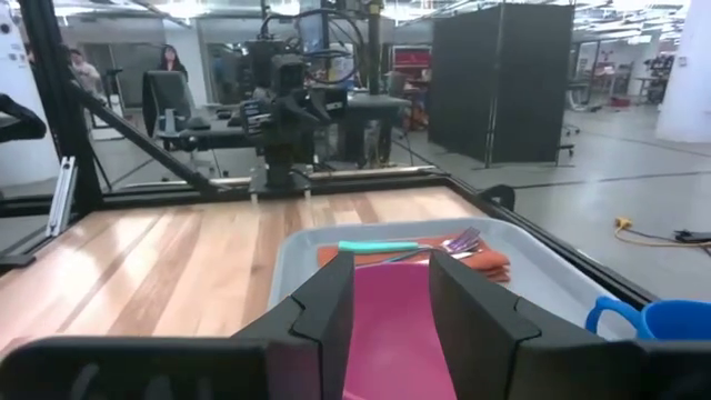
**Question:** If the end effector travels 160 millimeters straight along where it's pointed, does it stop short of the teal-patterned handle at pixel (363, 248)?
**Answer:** Yes.

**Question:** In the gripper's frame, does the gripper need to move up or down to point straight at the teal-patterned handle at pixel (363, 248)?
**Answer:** Down.

